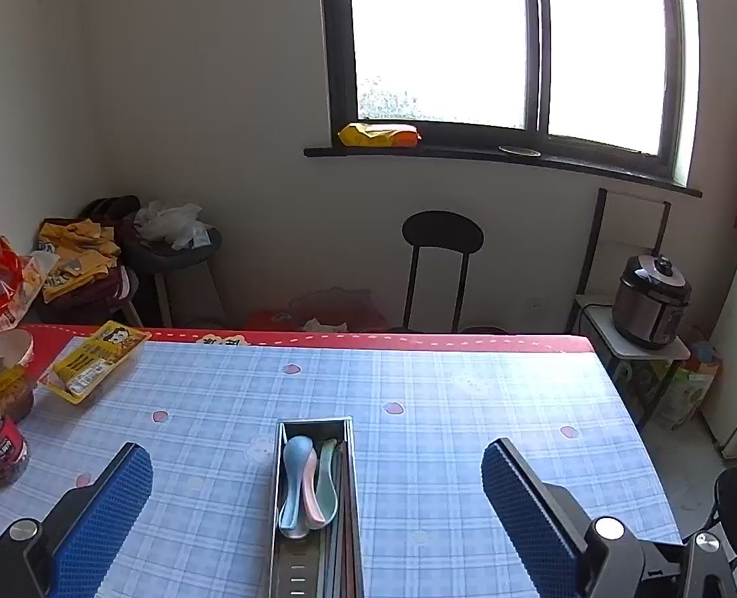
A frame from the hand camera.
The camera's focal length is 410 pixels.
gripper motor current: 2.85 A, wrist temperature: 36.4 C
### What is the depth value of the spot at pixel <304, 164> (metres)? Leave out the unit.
1.3

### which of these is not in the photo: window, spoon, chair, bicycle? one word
Bicycle

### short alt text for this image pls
Gripper facing a cutlery tray on a table

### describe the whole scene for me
A table with a blue and white checked cloth fills the foreground, with a metal tray of spoons and chopsticks on it and some packaged food at the left. Two gripper fingers with blue pads come in from the bottom corners. Behind the table are chairs and stools along a plain wall, a pressure cooker on a chair, and a bright window.

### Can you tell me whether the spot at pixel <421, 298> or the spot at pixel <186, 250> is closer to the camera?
spot at pixel <186, 250>

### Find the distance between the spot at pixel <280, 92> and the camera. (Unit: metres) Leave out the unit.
1.2

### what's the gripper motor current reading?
2.85 A

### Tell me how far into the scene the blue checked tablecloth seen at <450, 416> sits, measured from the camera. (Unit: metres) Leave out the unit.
0.6

